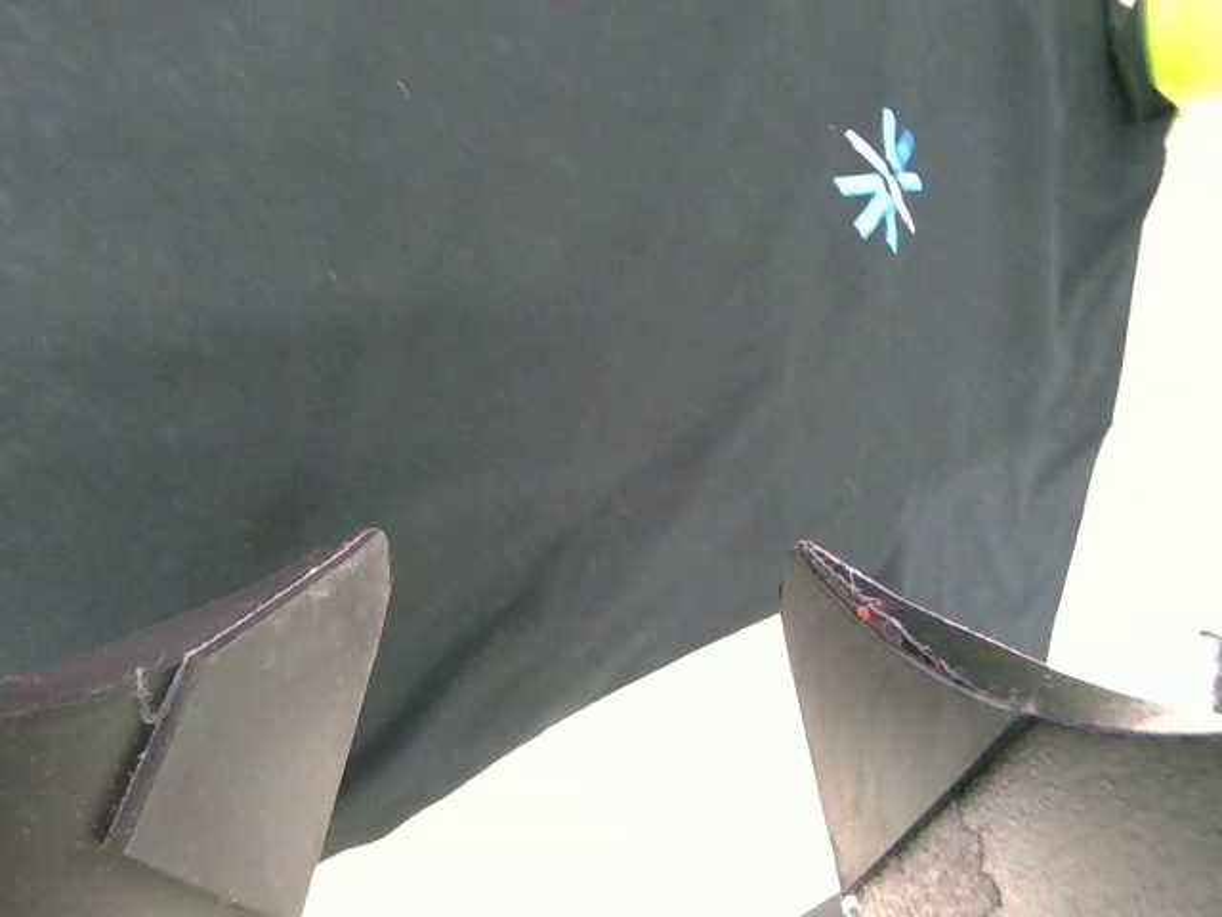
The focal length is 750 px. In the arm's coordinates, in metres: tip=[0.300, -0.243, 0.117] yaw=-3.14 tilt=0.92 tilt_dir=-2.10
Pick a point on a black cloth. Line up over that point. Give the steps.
Black cloth: at (503, 285)
Where the gripper would land: (418, 486)
Gap right in the picture ≈ 0.028 m
Gap up in the picture ≈ 0.062 m
Picture right, in the arm's axes = (cos(yaw), sin(yaw)) = (cos(-3.14), sin(-3.14)) = (-1.000, -0.002)
Picture up, in the arm's axes = (-sin(yaw), cos(yaw)) = (0.002, -1.000)
Move = gap right × picture right + gap up × picture up = 0.028 × (-1.000, -0.002) + 0.062 × (0.002, -1.000) = (-0.028, -0.062) m
Target = tip + move = (0.300, -0.243) + (-0.028, -0.062) = (0.272, -0.305) m
Length of the move = √((-0.028)² + (-0.062)²) = 0.068 m
Lined up before the move (within 0.02 m)? 0.068 ≥ 0.02, so no
